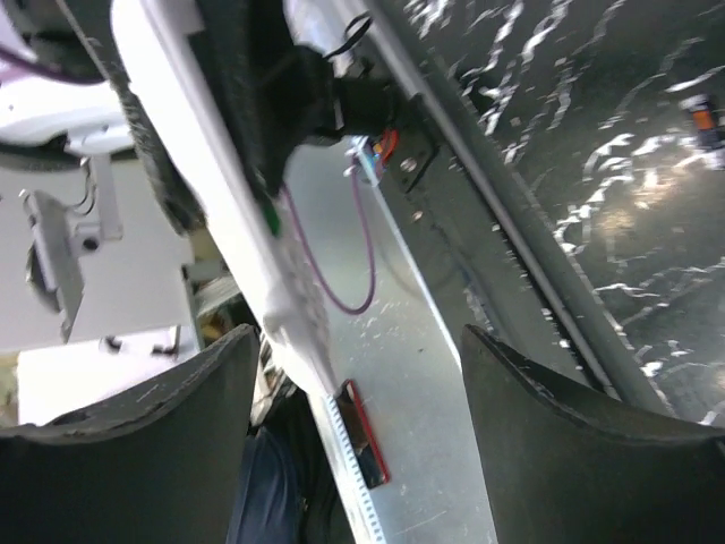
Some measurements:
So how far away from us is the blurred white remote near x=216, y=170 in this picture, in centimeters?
Roughly 11.9 cm from the viewpoint.

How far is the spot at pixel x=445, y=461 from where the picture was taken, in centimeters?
Its depth is about 49.9 cm.

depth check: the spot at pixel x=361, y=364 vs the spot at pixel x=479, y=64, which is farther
That would be the spot at pixel x=361, y=364.

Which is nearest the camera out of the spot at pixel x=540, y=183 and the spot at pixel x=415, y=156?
The closer one is the spot at pixel x=540, y=183.

